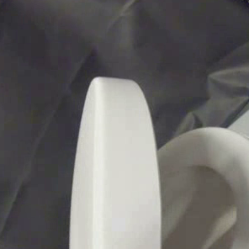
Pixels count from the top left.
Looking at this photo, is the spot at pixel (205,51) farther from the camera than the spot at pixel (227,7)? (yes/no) yes
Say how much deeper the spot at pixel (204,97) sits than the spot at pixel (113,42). 5.3 in
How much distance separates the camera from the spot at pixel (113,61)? 35.8 in
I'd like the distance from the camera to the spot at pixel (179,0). 31.1 in
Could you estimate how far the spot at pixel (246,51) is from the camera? 34.6 in
